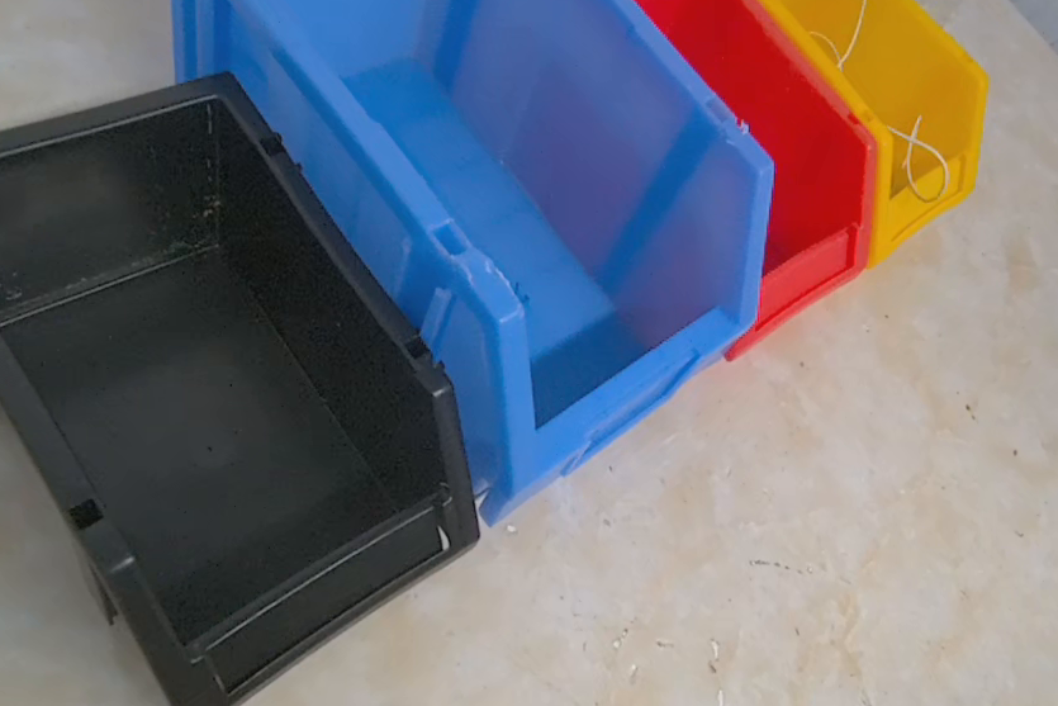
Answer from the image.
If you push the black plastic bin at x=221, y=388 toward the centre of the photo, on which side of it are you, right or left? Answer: left
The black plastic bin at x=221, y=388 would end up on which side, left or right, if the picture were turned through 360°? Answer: left
